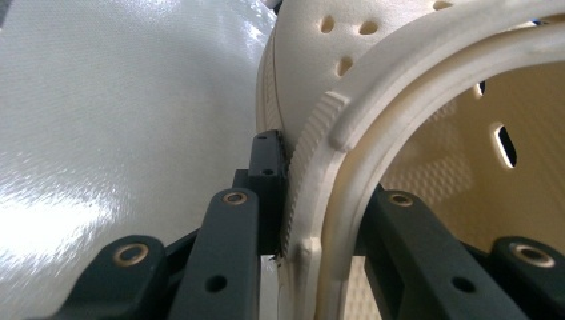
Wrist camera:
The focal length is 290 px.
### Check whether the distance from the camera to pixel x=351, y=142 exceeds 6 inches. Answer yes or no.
no

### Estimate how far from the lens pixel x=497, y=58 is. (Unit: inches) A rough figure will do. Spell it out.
three inches

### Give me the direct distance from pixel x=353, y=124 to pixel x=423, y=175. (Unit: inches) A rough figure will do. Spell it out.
five inches

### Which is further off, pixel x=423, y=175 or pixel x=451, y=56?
pixel x=423, y=175

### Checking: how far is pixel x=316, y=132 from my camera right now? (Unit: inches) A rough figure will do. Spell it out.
three inches

